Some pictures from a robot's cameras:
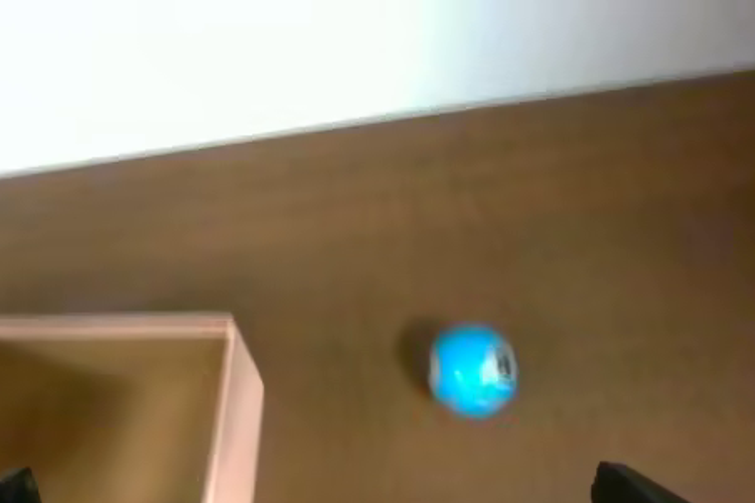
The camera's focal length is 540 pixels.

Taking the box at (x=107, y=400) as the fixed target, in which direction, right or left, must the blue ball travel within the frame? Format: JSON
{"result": "left"}
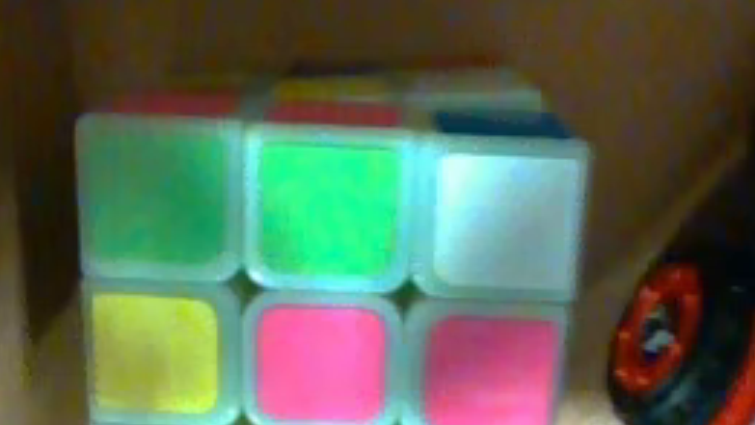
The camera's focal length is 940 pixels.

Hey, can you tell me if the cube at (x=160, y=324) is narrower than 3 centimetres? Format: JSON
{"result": true}
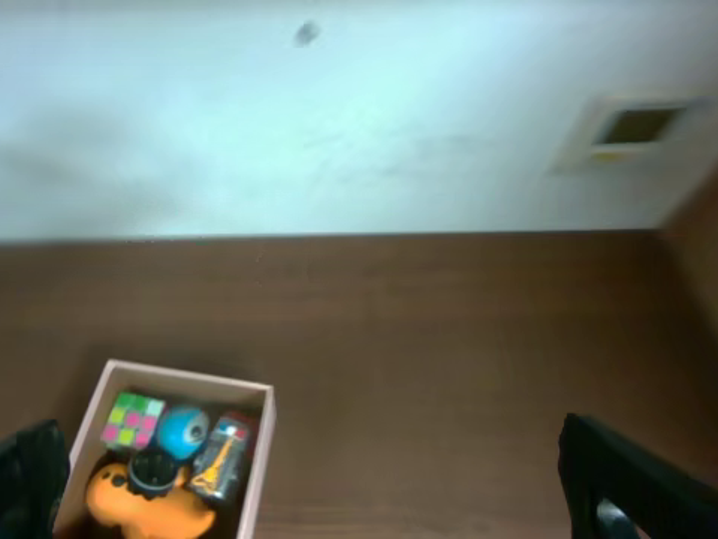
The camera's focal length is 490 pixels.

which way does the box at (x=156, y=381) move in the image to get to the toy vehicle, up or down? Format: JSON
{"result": "down"}
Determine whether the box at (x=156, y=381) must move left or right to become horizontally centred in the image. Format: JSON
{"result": "right"}
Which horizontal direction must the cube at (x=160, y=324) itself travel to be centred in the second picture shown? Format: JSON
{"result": "right"}
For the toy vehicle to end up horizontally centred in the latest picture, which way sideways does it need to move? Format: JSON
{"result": "right"}
